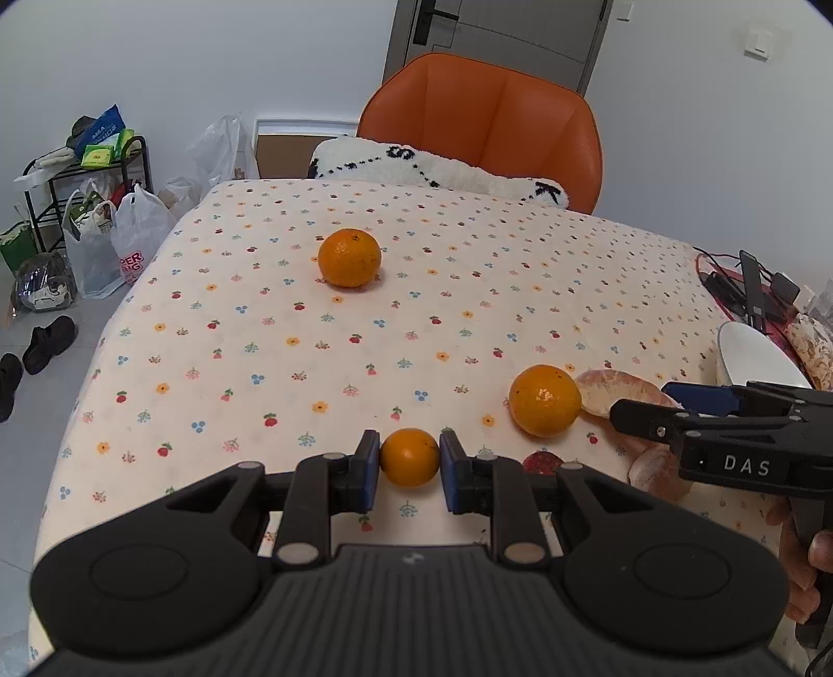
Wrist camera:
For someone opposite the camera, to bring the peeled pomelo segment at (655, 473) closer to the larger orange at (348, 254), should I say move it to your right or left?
right

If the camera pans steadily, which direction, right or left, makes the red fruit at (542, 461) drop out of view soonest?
left

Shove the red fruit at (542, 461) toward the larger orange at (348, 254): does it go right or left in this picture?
left

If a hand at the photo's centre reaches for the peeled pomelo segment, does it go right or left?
right

